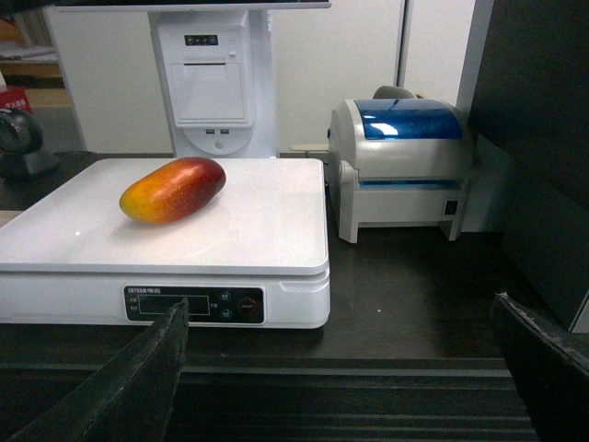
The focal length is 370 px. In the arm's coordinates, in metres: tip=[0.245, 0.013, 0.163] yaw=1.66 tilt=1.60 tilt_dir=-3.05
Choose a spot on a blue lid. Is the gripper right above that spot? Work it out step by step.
Blue lid: at (411, 123)
Going straight down, the gripper lands: below the image
Gap right in the image ~ 0.127 m
Gap up in the image ~ 0.408 m
Image right, in the arm's axes = (cos(yaw), sin(yaw)) = (cos(1.66), sin(1.66)) = (-0.089, 0.996)
Image up, in the arm's axes = (-sin(yaw), cos(yaw)) = (-0.996, -0.089)
Move = gap right * image right + gap up * image up = 0.127 * (-0.089, 0.996) + 0.408 * (-0.996, -0.089) = (-0.418, 0.090) m
Goal = tip + move = (0.245, 0.013) + (-0.418, 0.090) = (-0.173, 0.103) m
Length of the move = sqrt((-0.418)**2 + 0.090**2) = 0.428 m
Lined up (within 0.02 m)? 0.428 >= 0.02, so no
